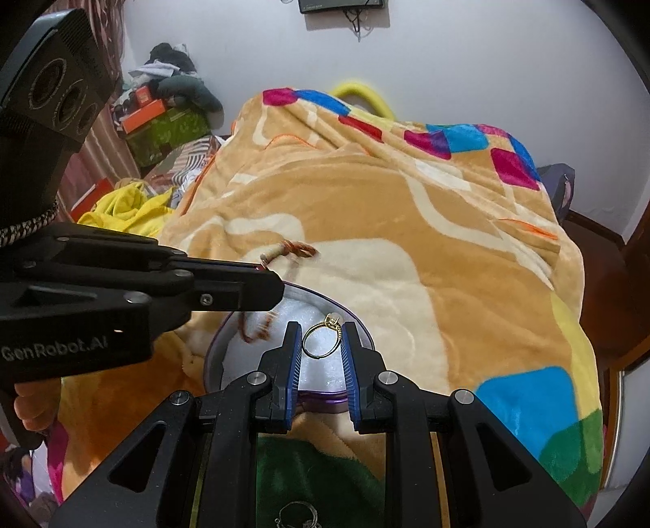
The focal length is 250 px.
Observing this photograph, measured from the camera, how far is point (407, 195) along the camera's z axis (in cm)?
24.0

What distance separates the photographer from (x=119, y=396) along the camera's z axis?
0.118m

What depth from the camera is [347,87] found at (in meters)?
1.027

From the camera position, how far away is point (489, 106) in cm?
81.3

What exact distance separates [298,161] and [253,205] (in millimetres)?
79

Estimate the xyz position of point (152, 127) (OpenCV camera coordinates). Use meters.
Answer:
(-0.979, -0.846, 1.080)

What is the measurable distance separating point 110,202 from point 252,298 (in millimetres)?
664

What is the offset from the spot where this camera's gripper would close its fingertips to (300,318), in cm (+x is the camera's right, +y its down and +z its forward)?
(-1.2, -0.4, 3.7)

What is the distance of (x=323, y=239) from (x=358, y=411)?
0.174 m

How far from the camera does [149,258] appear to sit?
0.105m

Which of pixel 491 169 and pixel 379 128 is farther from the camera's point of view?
pixel 379 128

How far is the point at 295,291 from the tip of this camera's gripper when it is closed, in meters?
0.052

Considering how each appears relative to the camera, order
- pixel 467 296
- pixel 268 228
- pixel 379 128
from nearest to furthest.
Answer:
1. pixel 467 296
2. pixel 268 228
3. pixel 379 128

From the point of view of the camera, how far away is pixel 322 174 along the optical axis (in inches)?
10.38

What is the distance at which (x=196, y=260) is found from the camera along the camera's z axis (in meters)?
0.105

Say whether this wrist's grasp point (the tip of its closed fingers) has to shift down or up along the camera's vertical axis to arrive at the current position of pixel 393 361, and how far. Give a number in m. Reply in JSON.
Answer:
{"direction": "down", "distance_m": 0.026}

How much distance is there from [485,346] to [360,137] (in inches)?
17.30

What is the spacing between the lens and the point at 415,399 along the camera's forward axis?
0.066m

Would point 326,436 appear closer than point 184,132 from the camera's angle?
Yes

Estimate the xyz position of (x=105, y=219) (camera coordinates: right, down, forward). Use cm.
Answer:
(-51.3, -12.0, 43.9)

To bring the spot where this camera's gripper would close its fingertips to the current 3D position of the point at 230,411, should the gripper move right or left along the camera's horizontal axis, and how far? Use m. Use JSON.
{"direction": "left", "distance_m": 0.026}

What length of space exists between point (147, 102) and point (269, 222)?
1.506m

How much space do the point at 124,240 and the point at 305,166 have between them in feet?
0.745

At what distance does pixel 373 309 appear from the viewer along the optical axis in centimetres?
18.6

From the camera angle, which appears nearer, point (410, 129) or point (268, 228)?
point (268, 228)

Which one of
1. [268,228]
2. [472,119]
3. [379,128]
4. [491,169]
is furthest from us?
[472,119]

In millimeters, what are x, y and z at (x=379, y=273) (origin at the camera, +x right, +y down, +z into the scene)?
(52, 4, 205)
